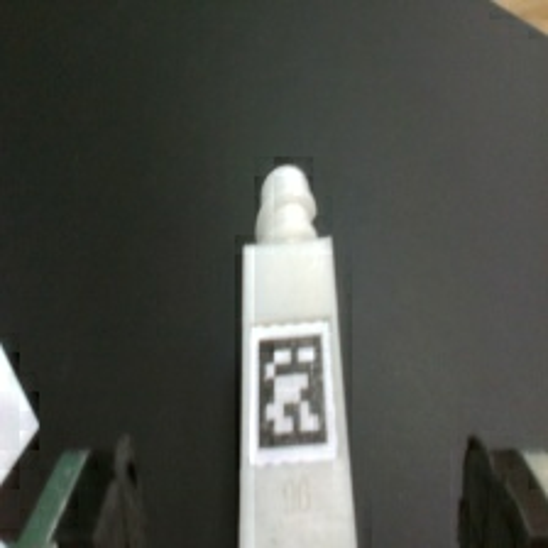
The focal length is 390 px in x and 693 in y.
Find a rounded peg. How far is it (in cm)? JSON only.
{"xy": [292, 196], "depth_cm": 14.7}
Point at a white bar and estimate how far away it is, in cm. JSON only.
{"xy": [294, 368], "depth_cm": 11.7}
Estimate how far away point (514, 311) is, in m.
0.154
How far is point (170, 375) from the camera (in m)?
0.152
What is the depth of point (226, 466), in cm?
13.9
